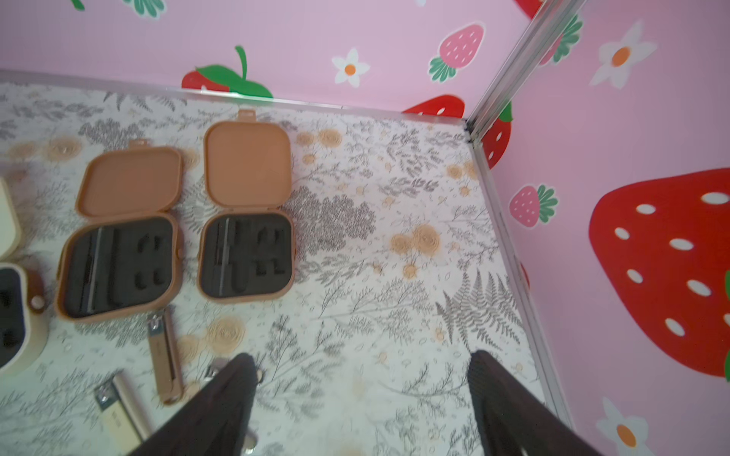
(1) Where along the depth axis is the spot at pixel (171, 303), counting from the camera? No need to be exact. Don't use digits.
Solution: twenty-nine centimetres
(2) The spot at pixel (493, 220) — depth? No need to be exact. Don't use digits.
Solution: forty-three centimetres
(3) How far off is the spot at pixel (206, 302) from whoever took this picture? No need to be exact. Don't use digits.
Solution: thirty centimetres
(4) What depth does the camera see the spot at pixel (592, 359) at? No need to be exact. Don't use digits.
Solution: thirty-two centimetres
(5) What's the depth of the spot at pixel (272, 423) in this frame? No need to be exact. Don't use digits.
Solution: twenty-six centimetres
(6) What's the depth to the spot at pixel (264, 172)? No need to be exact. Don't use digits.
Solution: thirty-five centimetres
